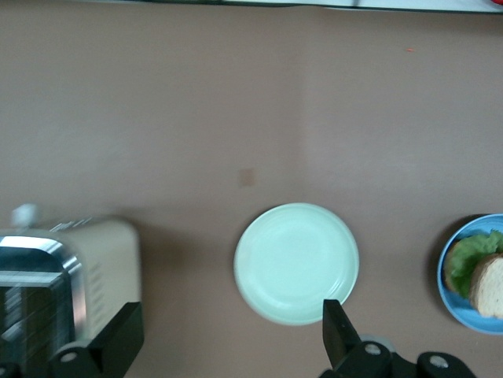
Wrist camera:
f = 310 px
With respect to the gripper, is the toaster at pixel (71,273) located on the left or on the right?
Left.
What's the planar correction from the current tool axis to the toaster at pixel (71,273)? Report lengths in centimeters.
Left: 19.7 cm / down: 4.5 cm.
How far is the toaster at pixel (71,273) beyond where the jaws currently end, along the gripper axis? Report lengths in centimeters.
17.4 cm.
